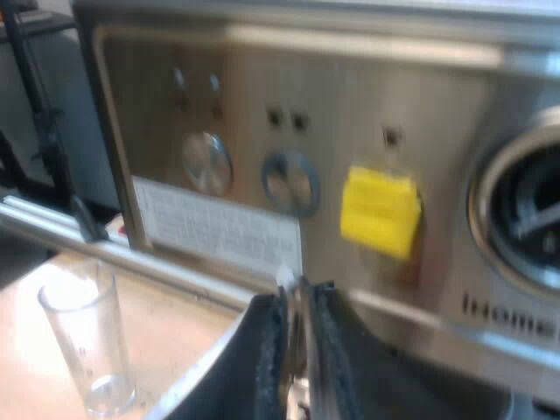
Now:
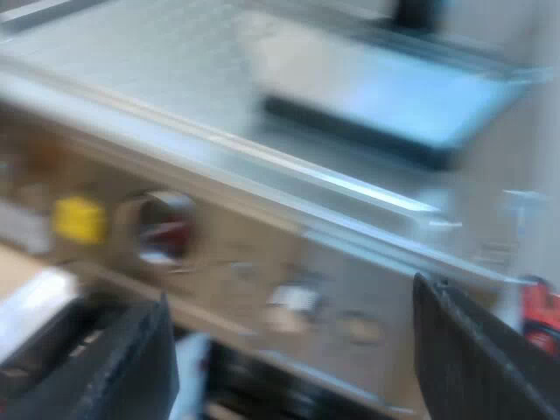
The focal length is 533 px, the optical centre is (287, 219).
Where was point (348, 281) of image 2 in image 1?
out of view
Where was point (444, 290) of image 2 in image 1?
on the gripper
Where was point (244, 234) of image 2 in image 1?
out of view
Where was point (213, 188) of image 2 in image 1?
out of view
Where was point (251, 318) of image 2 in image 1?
out of view
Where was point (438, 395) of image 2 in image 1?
on the gripper
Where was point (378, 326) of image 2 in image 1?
out of view
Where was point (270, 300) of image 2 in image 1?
out of view
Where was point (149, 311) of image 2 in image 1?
on the gripper
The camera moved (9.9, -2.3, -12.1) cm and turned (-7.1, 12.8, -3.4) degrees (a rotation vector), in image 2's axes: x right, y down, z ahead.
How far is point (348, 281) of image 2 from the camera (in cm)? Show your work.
In image 1: out of view, so can't triangulate
Depth by eye ≈ 22.3 cm
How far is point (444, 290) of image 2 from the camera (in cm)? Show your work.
In image 1: it moves with the camera, so can't triangulate
Depth by eye ≈ 10.7 cm
